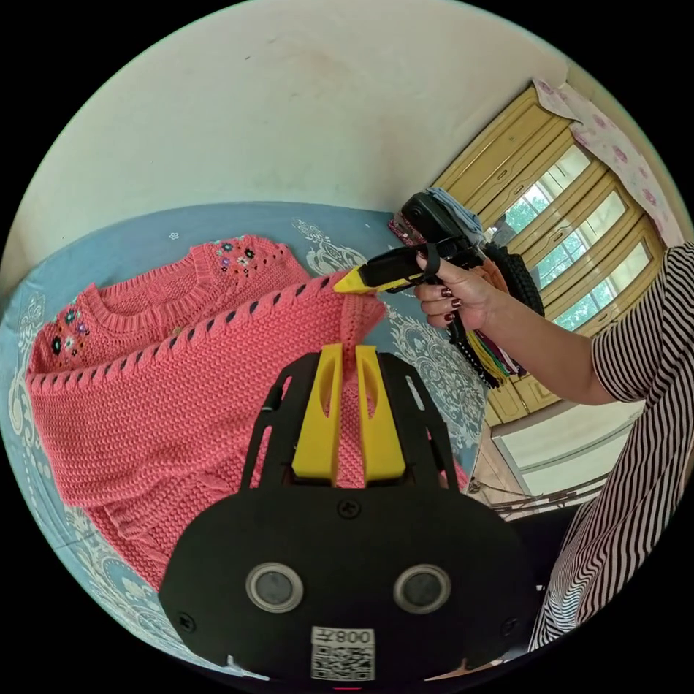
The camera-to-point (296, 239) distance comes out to 22.9 inches.
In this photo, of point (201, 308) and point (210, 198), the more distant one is point (210, 198).
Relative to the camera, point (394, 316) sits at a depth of 24.3 inches.
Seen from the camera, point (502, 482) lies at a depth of 60.0 inches.
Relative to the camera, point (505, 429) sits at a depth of 64.2 inches.
